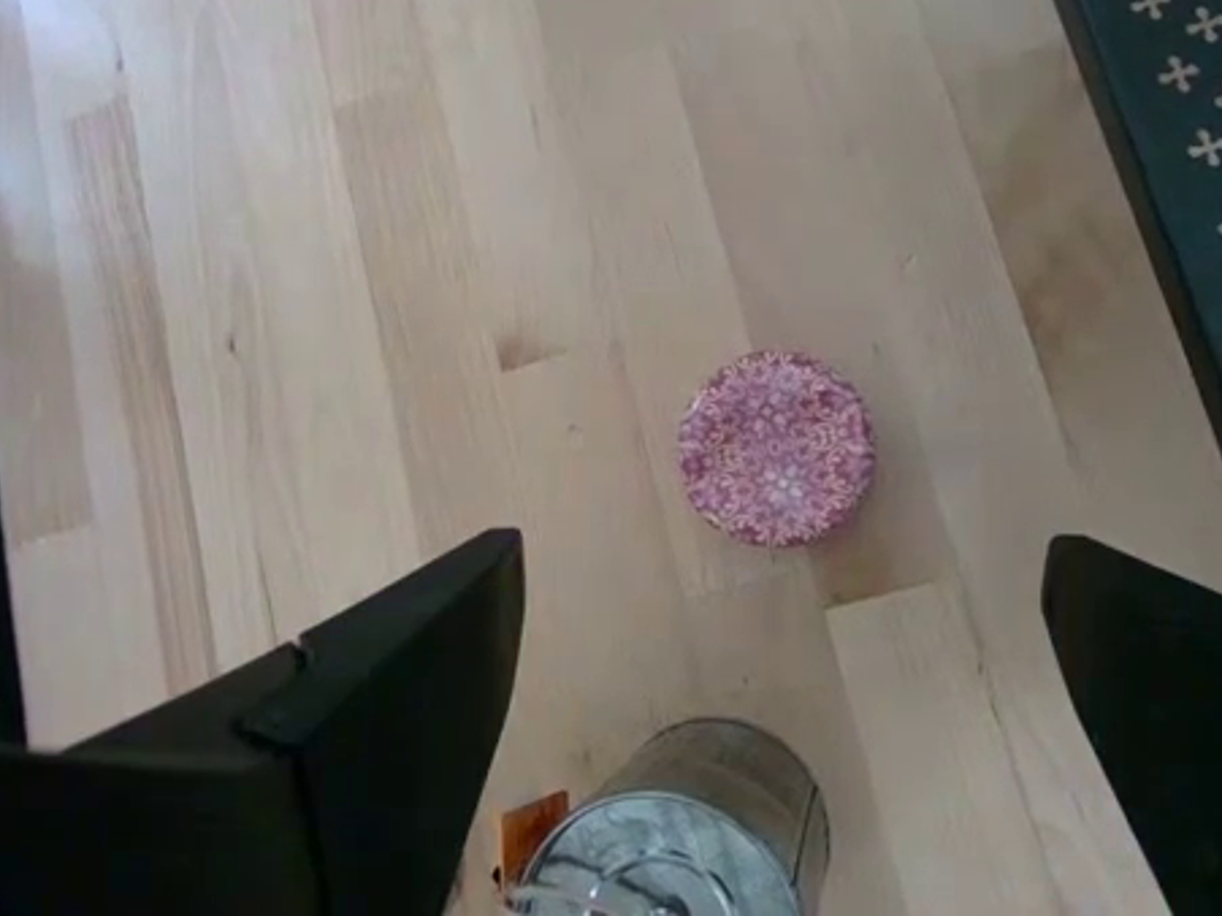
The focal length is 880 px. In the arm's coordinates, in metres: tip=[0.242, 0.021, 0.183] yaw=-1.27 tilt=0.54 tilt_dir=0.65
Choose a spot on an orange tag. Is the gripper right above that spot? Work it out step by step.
Orange tag: pixel (527, 825)
Spot straight below the gripper: (859, 556)
Error right in the picture ≈ -0.088 m
Error up in the picture ≈ -0.072 m
Picture right, in the arm's axes = (cos(yaw), sin(yaw)) = (cos(-1.27), sin(-1.27)) = (0.296, -0.955)
Picture up, in the arm's axes = (-sin(yaw), cos(yaw)) = (0.955, 0.296)
Move = error right × picture right + error up × picture up = -0.088 × (0.296, -0.955) + (-0.072) × (0.955, 0.296) = (-0.095, 0.063) m
Target = tip + move = (0.242, 0.021) + (-0.095, 0.063) = (0.147, 0.084) m
Distance to move = √((-0.095)² + 0.063²) = 0.114 m
Lined up (within 0.02 m)? 0.114 ≥ 0.02, so no
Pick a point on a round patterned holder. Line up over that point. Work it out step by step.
Round patterned holder: pixel (778, 459)
Spot straight below the gripper: (859, 556)
Error right in the picture ≈ -0.022 m
Error up in the picture ≈ 0.030 m
Picture right, in the arm's axes = (cos(yaw), sin(yaw)) = (cos(-1.27), sin(-1.27)) = (0.296, -0.955)
Picture up, in the arm's axes = (-sin(yaw), cos(yaw)) = (0.955, 0.296)
Move = error right × picture right + error up × picture up = -0.022 × (0.296, -0.955) + 0.030 × (0.955, 0.296) = (0.022, 0.030) m
Target = tip + move = (0.242, 0.021) + (0.022, 0.030) = (0.264, 0.051) m
Distance to move = √(0.022² + 0.030²) = 0.037 m
Lined up already (within 0.02 m)? 0.037 ≥ 0.02, so no
